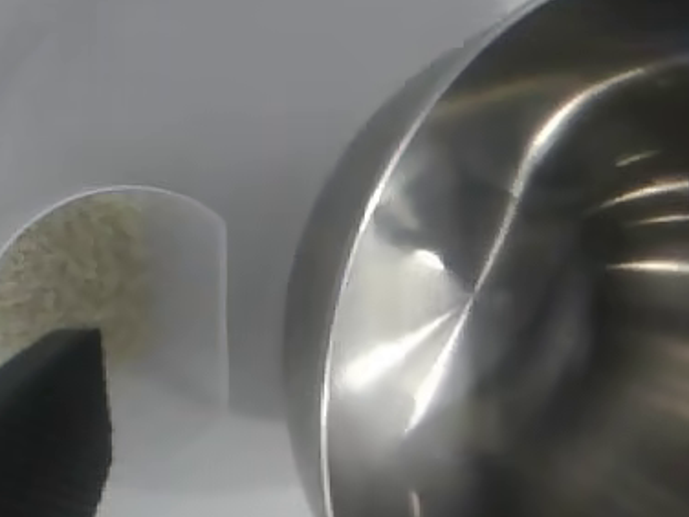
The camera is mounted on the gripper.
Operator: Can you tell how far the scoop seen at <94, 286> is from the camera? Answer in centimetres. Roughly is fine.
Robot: 33 centimetres.
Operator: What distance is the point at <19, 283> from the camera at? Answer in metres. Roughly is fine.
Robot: Roughly 0.32 metres.
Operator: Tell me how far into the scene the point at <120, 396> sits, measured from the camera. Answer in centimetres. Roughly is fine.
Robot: 34 centimetres or so.
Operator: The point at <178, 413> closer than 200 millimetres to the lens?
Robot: No.
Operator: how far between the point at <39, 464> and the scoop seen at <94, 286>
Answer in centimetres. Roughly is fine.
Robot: 23 centimetres or so.
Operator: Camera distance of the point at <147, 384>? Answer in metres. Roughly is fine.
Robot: It's about 0.34 metres away.
